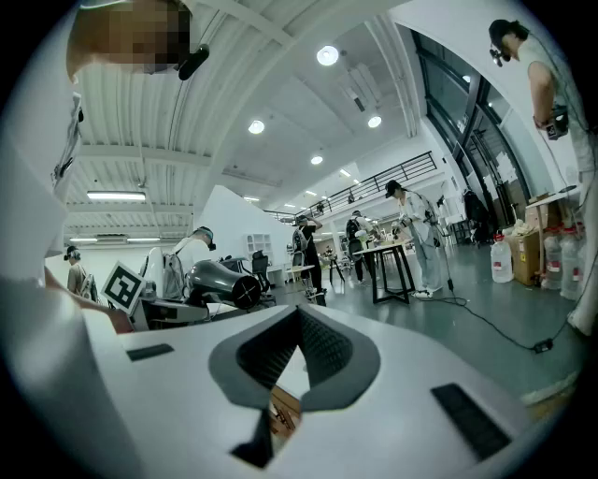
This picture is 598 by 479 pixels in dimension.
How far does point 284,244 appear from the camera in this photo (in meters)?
5.333

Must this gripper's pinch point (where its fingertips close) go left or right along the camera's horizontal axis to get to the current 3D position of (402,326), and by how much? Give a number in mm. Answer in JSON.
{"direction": "right", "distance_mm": 926}

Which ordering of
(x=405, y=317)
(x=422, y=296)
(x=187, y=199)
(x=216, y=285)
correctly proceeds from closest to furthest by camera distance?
(x=216, y=285), (x=405, y=317), (x=422, y=296), (x=187, y=199)

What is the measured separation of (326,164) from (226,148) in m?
6.566

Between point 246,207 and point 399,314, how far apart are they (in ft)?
15.624

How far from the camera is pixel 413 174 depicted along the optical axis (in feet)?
14.502

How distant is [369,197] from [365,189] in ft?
2.937

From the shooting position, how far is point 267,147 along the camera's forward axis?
537.2 cm

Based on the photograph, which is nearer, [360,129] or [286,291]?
[286,291]

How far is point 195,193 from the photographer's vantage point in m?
2.574

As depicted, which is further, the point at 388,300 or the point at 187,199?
the point at 187,199

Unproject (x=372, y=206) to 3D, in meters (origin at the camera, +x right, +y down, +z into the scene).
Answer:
(3.085, -1.363, 5.520)

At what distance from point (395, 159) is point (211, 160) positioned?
261.14 inches

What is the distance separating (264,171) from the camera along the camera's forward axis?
686.0cm

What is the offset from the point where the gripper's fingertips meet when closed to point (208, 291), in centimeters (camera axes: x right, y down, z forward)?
(-15.6, 4.2, 11.2)

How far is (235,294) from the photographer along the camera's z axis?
0.197m

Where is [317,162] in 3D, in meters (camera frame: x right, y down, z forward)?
(0.778, -3.385, 5.798)

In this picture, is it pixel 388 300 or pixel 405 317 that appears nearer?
pixel 405 317

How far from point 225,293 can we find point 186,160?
2316 millimetres

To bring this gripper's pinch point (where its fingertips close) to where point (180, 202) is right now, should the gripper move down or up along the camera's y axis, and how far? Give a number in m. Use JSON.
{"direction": "up", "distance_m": 0.909}

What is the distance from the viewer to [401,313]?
1.180m

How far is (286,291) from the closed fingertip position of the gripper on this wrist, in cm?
387.7

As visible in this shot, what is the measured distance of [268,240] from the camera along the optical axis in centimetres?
478.4

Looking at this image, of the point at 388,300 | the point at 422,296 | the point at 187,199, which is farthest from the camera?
the point at 187,199

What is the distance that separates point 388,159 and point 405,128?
1.530 metres

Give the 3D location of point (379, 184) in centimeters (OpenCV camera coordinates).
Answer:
(353.6, -236.7, 551.6)

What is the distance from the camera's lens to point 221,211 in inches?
147.57
